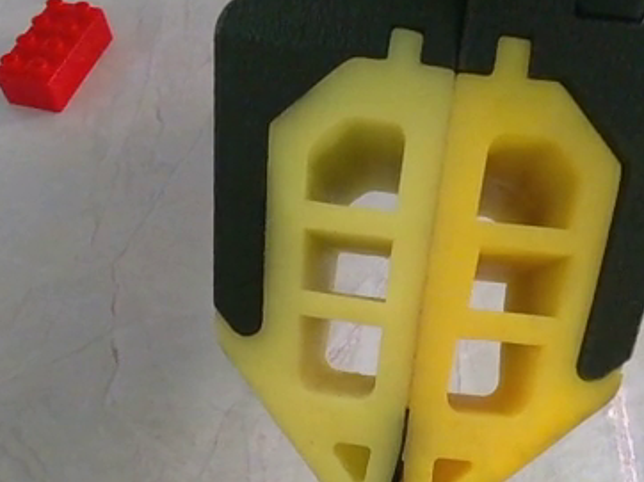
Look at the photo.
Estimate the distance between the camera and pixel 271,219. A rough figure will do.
8 cm.

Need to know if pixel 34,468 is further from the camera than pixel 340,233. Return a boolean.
True

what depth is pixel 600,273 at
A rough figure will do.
8 cm.

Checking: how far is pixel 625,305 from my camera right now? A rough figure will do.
8 cm.

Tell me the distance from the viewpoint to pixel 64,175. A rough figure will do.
36 cm.

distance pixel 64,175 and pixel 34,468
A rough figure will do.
15 cm.

